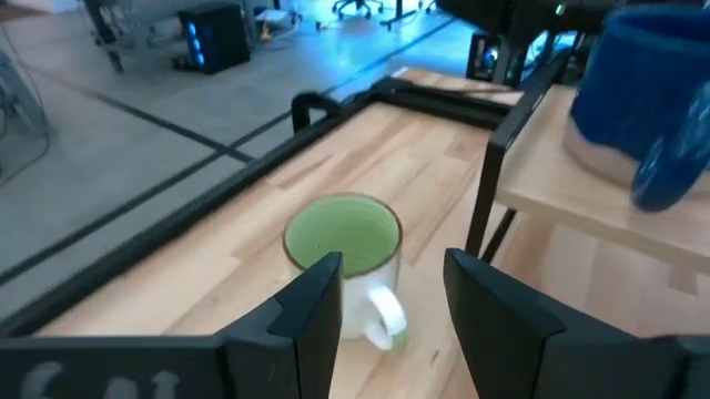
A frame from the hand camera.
left or right from the fingertips to the dark blue mug @ [649, 105] ... Right
gripper-frame vertical shift to the dark blue mug @ [649, 105] ... Up 3.9 centimetres
approach-axis distance from the fingertips to the dark blue mug @ [649, 105] ... 10.5 centimetres
